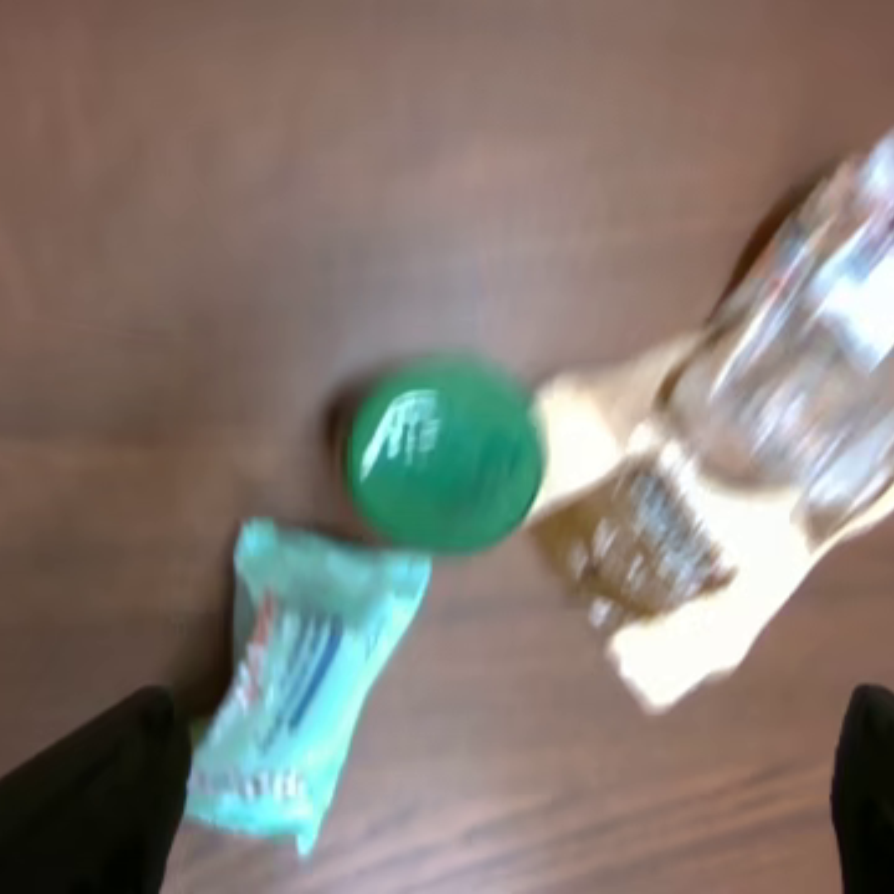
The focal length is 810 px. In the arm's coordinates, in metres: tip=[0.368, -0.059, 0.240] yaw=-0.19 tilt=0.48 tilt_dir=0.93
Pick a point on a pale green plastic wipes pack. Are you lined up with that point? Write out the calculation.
Pale green plastic wipes pack: pixel (326, 594)
Where the gripper would land: (343, 512)
Gap right in the picture ≈ -0.009 m
Gap up in the picture ≈ -0.029 m
Picture right, in the arm's axes = (cos(yaw), sin(yaw)) = (cos(-0.19), sin(-0.19)) = (0.982, -0.189)
Picture up, in the arm's axes = (-sin(yaw), cos(yaw)) = (0.189, 0.982)
Move = gap right * picture right + gap up * picture up = -0.009 * (0.982, -0.189) + (-0.029) * (0.189, 0.982) = (-0.014, -0.027) m
Target = tip + move = (0.368, -0.059) + (-0.014, -0.027) = (0.354, -0.086) m
Length of the move = sqrt((-0.014)^2 + (-0.027)^2) = 0.030 m
Lined up (within 0.02 m)? 0.030 >= 0.02, so no
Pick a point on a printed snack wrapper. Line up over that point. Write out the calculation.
Printed snack wrapper: pixel (746, 445)
Where the gripper would land: (343, 512)
Gap right in the picture ≈ 0.164 m
Gap up in the picture ≈ 0.028 m
Picture right, in the arm's axes = (cos(yaw), sin(yaw)) = (cos(-0.19), sin(-0.19)) = (0.982, -0.189)
Picture up, in the arm's axes = (-sin(yaw), cos(yaw)) = (0.189, 0.982)
Move = gap right * picture right + gap up * picture up = 0.164 * (0.982, -0.189) + 0.028 * (0.189, 0.982) = (0.166, -0.004) m
Target = tip + move = (0.368, -0.059) + (0.166, -0.004) = (0.534, -0.063) m
Length of the move = sqrt(0.166^2 + (-0.004)^2) = 0.166 m
Lined up already (within 0.02 m)? 0.166 >= 0.02, so no
